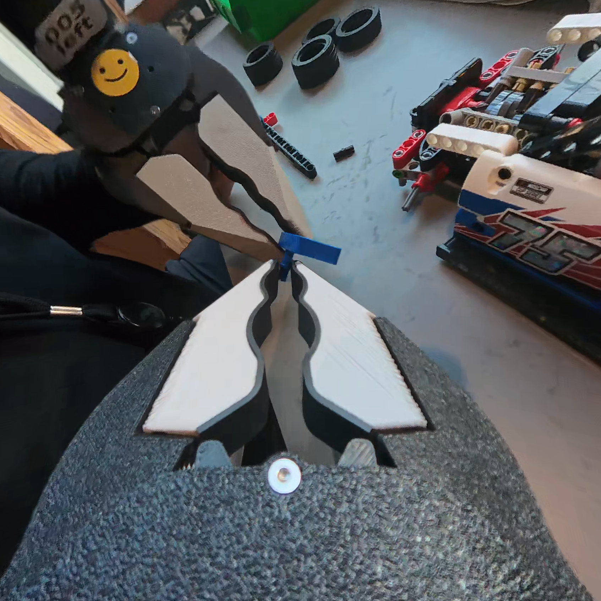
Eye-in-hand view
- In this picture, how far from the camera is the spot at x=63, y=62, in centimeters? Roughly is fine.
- 14 centimeters
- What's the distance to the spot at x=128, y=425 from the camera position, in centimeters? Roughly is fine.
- 6 centimeters
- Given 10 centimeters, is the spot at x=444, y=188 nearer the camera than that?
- No
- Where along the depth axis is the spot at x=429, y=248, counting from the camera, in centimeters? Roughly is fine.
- 17 centimeters
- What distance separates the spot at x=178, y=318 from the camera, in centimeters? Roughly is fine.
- 22 centimeters
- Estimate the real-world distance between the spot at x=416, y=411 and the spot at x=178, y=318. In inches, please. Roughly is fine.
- 8 inches
